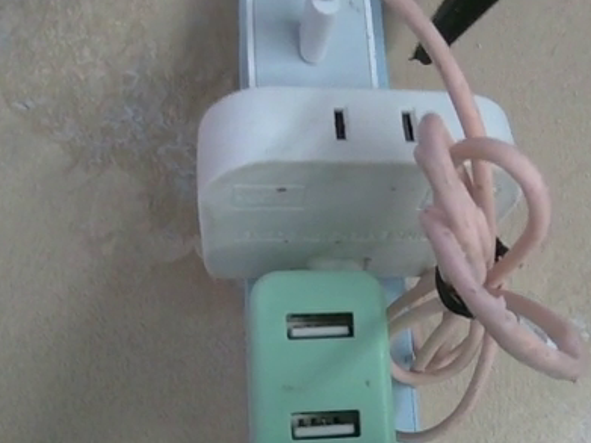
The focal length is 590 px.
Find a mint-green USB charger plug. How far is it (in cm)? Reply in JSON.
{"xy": [324, 428], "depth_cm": 10.6}
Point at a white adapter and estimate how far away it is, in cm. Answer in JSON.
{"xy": [310, 177], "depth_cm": 10.8}
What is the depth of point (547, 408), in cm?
18.7
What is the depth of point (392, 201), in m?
0.116
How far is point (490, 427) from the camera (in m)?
0.183
